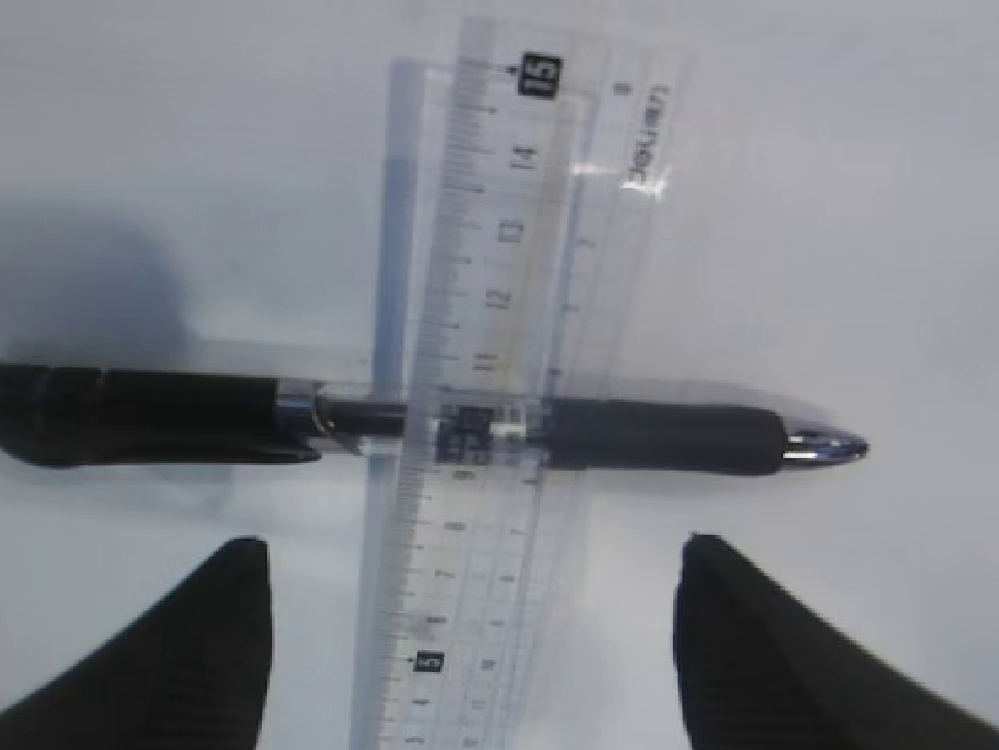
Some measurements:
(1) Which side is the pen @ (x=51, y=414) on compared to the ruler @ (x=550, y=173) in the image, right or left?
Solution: left
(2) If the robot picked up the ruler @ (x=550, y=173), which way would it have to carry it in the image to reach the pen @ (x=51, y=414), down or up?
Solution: down
